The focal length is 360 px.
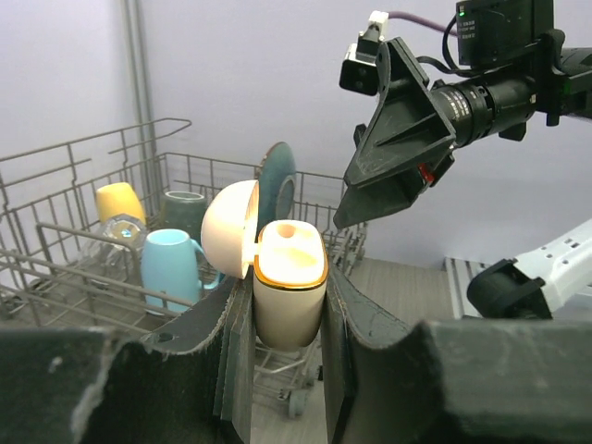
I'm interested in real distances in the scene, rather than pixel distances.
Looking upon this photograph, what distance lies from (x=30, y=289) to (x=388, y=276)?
24.55 inches

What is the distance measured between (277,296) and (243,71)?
2.426 feet

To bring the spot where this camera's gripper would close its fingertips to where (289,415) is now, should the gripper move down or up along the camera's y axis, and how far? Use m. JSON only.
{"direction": "down", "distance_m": 0.199}

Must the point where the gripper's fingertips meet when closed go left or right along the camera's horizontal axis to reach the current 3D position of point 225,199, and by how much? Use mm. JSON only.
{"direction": "left", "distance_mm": 18}

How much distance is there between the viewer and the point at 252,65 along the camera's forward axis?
743mm

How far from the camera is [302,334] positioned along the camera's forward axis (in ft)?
0.373

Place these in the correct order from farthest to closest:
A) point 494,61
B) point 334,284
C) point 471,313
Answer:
1. point 471,313
2. point 494,61
3. point 334,284

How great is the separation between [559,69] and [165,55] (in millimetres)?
743

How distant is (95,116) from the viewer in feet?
2.378

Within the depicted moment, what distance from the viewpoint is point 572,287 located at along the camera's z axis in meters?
0.431

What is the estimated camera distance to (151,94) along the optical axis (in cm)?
83.4

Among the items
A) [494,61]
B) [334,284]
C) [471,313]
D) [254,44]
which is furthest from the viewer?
[254,44]

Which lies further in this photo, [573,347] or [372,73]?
[372,73]

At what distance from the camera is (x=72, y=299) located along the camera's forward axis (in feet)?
1.909

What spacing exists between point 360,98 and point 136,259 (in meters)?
0.516

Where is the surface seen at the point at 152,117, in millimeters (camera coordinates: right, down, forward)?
(-342, -251, 853)

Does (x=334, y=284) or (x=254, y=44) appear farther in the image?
(x=254, y=44)

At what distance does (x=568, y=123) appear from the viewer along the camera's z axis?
63.3cm

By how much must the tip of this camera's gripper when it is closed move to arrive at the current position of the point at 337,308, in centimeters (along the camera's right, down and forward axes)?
(1.4, 0.3, -5.6)

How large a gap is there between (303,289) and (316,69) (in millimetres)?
686

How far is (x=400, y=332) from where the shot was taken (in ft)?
0.245

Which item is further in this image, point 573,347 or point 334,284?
point 334,284

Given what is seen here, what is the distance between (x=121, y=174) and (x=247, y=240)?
748mm

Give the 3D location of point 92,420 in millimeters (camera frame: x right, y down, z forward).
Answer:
(-18, 17, 31)

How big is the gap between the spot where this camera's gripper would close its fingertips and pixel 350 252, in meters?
0.580

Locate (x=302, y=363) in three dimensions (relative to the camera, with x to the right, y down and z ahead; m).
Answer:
(0.006, 0.176, 0.458)

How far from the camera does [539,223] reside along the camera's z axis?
70.8cm
